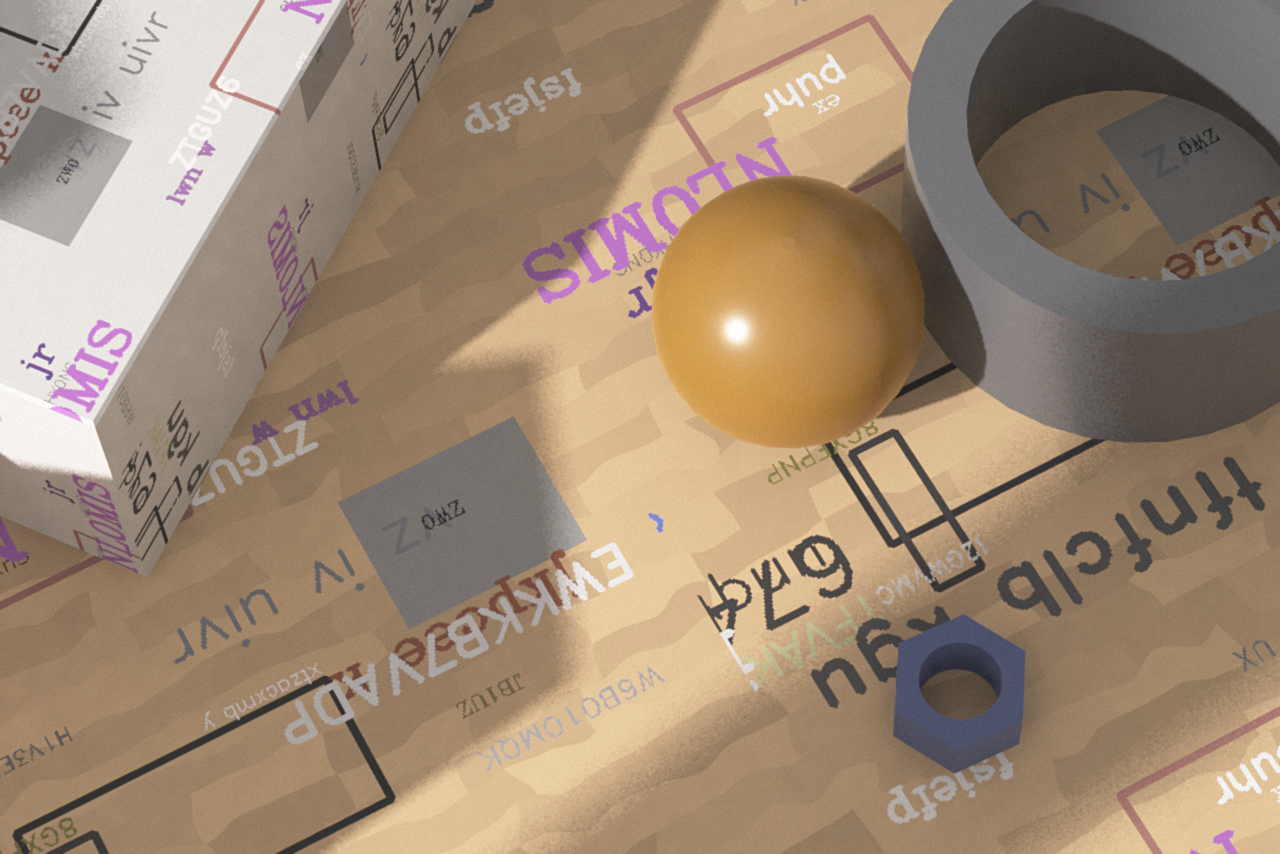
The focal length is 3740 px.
1. What distance is the nut near (973, 656) from the camera at (centimetres)? Round it. Return JSON.
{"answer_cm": 76}
2. I need the actual distance from the surface at (244, 693) to the ball near (788, 312), not the on-screen one. [centimetres] Round it. Return JSON.
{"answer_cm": 14}
3. From the surface at (723, 299), how far is the nut near (973, 656) (centimetres)? Round it. Return JSON.
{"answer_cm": 9}
4. What's the camera depth reading for the surface at (1024, 349) (centimetres)? Round it. Return JSON.
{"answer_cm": 77}
5. How far into the scene is the surface at (723, 299), counting from the camera (centimetres)? Round it. Return JSON.
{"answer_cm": 75}
6. In this picture, how far from the camera is the ball near (788, 312) (centimetres)? Round it. Return JSON.
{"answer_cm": 75}
7. How far into the scene is the surface at (574, 287), counting from the camera (centimetres)? Round it. Return JSON.
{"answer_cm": 81}
8. The surface at (747, 416) is how far from the surface at (101, 343) (centimetres)? Round it. Return JSON.
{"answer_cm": 13}
